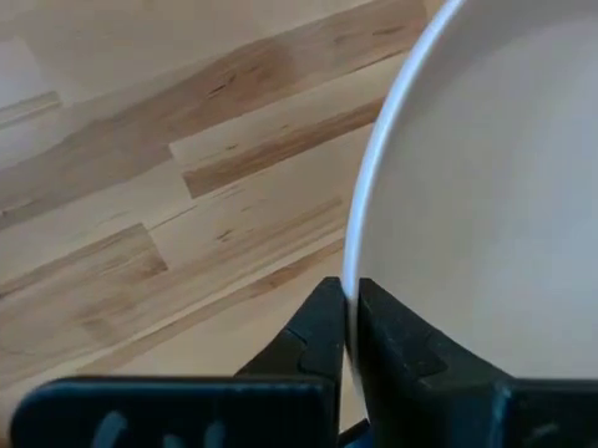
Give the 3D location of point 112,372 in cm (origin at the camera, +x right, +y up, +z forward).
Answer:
(-15.0, -12.0, 32.9)

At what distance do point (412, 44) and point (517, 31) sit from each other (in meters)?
0.244

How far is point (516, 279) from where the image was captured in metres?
0.134

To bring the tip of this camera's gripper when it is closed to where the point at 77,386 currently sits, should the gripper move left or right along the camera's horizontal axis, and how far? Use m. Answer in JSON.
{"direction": "left", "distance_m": 0.034}

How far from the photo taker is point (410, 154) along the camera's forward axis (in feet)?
0.364

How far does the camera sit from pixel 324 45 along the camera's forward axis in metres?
0.305

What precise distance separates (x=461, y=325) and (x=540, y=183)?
0.053m

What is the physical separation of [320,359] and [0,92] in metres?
0.277

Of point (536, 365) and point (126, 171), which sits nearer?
point (536, 365)

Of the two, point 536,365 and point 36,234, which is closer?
point 536,365

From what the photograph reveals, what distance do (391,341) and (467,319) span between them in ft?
0.241

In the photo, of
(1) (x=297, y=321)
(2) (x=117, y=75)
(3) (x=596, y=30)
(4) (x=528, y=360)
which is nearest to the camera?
(1) (x=297, y=321)

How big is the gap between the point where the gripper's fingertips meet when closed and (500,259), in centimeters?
5.8

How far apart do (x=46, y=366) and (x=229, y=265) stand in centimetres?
15.5

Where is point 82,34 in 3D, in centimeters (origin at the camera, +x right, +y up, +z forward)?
(-13.2, 11.6, 25.1)

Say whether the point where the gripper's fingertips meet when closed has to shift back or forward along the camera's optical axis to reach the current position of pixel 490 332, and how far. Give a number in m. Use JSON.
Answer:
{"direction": "forward", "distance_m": 0.025}

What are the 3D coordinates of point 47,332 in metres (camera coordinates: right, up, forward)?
(-0.185, -0.080, 0.302)

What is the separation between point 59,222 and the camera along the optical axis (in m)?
0.280

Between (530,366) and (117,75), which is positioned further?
(117,75)

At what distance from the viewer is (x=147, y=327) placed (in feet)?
1.075

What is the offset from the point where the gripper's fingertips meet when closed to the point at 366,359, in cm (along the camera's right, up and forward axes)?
(0.0, -0.9, -2.4)

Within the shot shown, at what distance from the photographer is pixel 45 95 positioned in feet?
0.836

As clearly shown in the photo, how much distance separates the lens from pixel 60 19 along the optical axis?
245 millimetres

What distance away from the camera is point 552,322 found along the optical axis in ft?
0.458

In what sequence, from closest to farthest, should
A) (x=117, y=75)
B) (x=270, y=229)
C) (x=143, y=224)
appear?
(x=117, y=75) → (x=143, y=224) → (x=270, y=229)

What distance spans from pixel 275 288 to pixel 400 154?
0.866 ft

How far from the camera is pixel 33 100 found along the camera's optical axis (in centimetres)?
25.3
